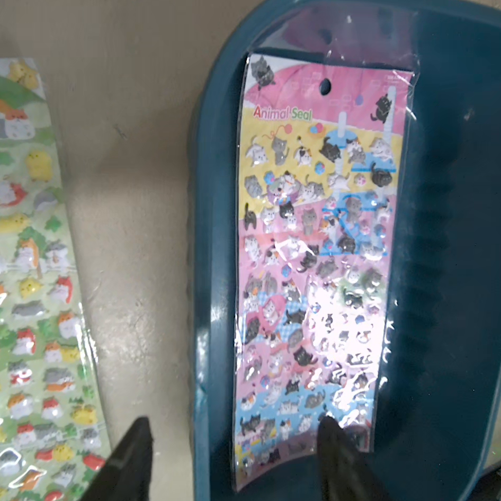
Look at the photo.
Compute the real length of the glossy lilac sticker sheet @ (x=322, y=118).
roughly 22.1 cm

